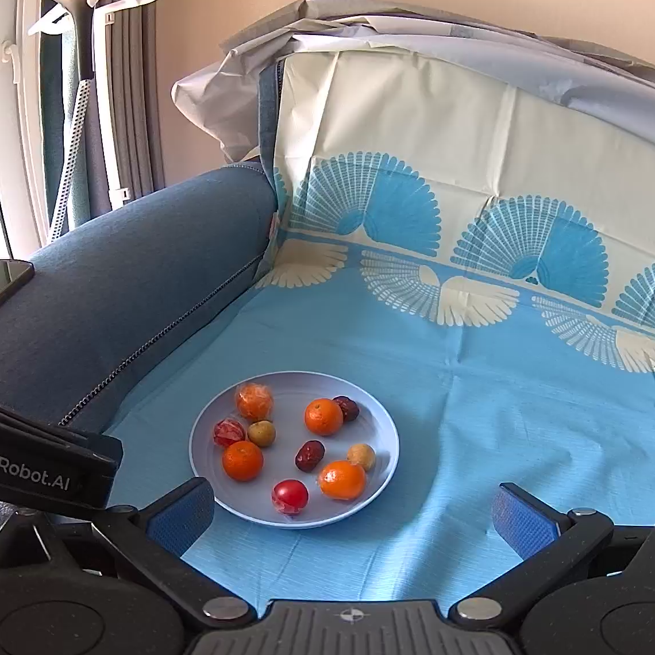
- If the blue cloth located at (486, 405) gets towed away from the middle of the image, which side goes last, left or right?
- Left
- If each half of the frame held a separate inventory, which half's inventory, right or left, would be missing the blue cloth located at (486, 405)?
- Left
